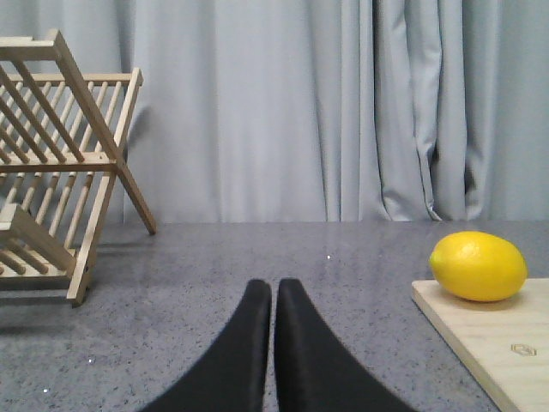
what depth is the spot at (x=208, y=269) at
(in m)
0.547 m
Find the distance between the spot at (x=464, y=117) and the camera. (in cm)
73.2 cm
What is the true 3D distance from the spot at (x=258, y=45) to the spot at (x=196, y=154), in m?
0.222 m
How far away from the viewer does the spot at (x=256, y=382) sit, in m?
0.069 m
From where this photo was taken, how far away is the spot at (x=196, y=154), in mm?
768 mm
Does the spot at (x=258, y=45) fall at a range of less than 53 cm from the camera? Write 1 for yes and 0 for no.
0
